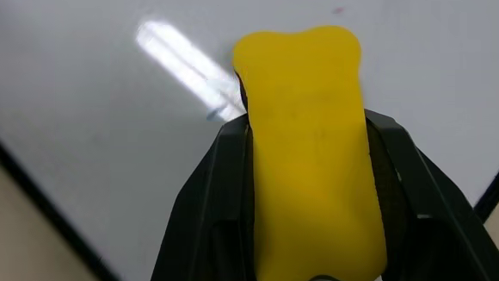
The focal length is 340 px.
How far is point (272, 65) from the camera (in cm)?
9.6
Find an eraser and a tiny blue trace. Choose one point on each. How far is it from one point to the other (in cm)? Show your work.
Eraser: pixel (310, 155), depth ≈ 8.3 cm
Tiny blue trace: pixel (216, 113), depth ≈ 12.2 cm
Offset in the image plane ≈ 3.0 cm
Depth offset = 12.2 − 8.3 = 3.9 cm
Distance = √(offset in the image plane² + depth offset²) = √(3.0² + 3.9²) = 4.9 cm
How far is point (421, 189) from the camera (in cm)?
6.4
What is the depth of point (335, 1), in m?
0.135
